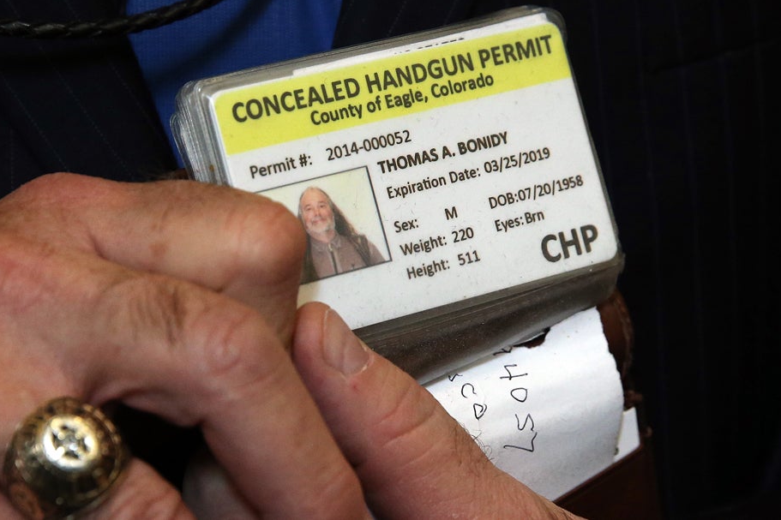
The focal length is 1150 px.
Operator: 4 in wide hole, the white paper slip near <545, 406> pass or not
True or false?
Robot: True
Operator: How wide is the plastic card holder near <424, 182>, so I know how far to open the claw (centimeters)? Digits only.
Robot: 10.0
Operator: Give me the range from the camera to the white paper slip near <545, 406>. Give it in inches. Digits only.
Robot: 10.2
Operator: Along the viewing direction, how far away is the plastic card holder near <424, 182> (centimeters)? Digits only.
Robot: 24.4
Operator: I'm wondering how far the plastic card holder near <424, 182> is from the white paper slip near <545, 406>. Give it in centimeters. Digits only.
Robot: 5.8
